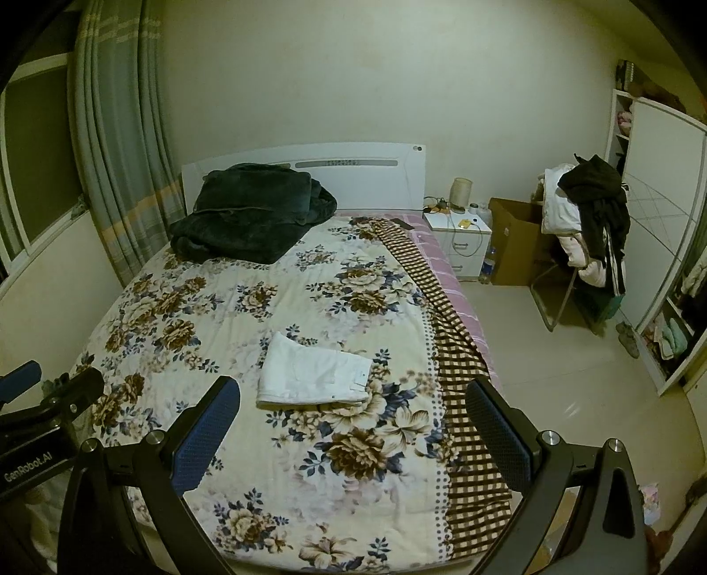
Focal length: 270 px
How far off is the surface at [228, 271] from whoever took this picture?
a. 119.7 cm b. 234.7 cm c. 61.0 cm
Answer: a
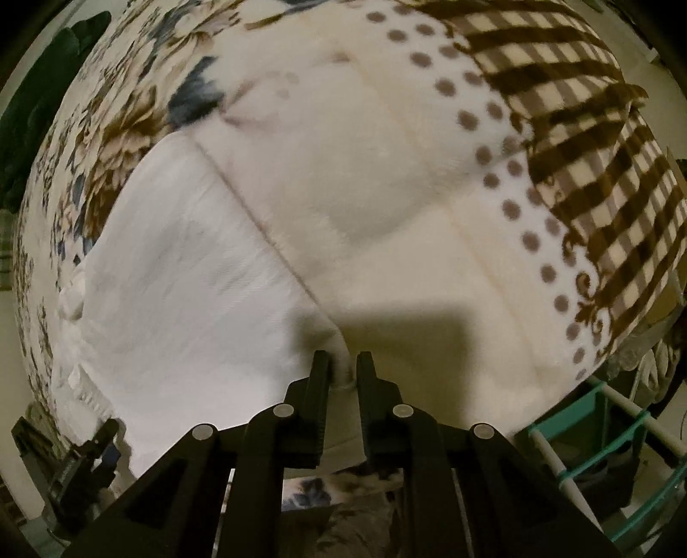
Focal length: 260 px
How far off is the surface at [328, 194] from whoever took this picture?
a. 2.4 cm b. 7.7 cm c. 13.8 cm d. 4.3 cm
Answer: c
